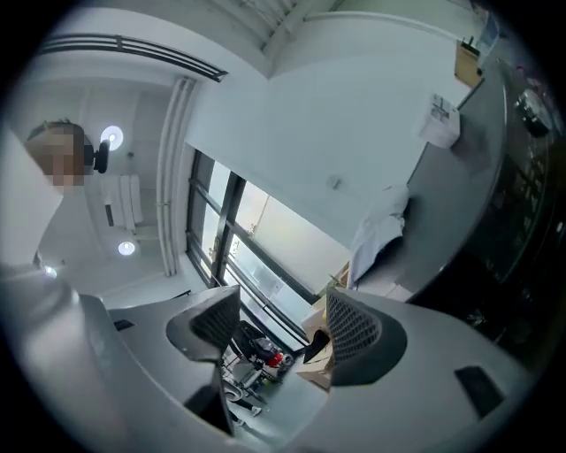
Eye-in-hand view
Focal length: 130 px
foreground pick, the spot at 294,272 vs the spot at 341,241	the spot at 341,241
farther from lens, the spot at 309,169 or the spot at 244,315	the spot at 244,315
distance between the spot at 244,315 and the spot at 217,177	301cm
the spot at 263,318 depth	235cm
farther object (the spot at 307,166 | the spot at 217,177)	the spot at 217,177
